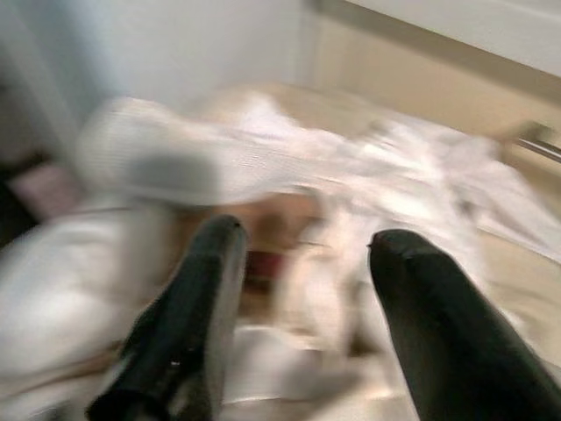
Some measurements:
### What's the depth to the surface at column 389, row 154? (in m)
0.291 meters.

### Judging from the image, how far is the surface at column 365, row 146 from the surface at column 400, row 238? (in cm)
21.2 centimeters.

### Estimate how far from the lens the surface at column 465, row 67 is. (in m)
0.312 meters.

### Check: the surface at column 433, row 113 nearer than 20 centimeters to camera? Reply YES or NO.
NO.

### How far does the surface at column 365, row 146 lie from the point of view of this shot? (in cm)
29.2 centimeters.

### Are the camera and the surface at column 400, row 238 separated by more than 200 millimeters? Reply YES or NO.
NO.

